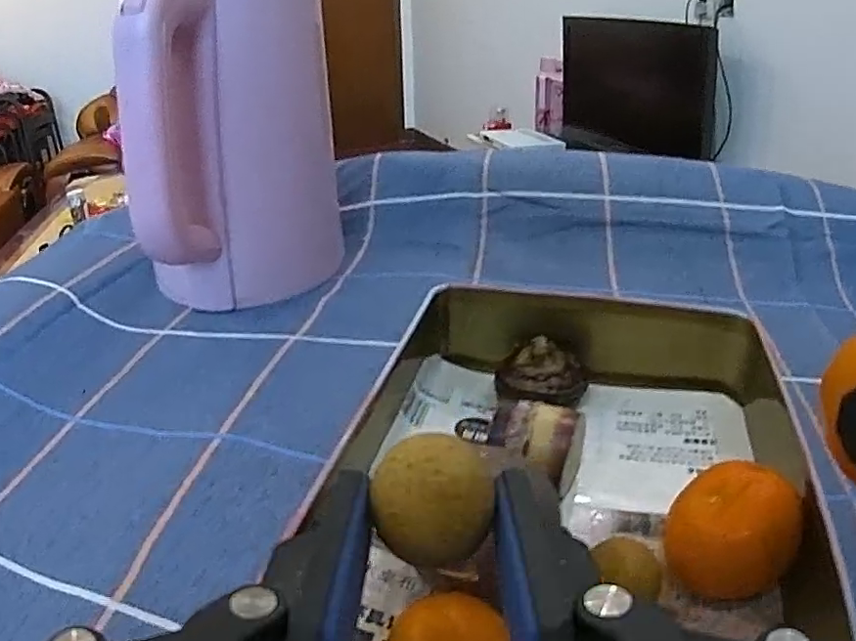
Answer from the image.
1. Real-world size check: the small tan round fruit at (433, 496) or the lilac kettle at (221, 64), which is smaller?
small tan round fruit
2. Vertically in the image, from the lilac kettle at (221, 64) to the small tan round fruit at (433, 496): up or down?
down
3. With the small tan round fruit at (433, 496) as the goal, is the required motion of the lilac kettle at (221, 64) to the left or to the right in the image?
right
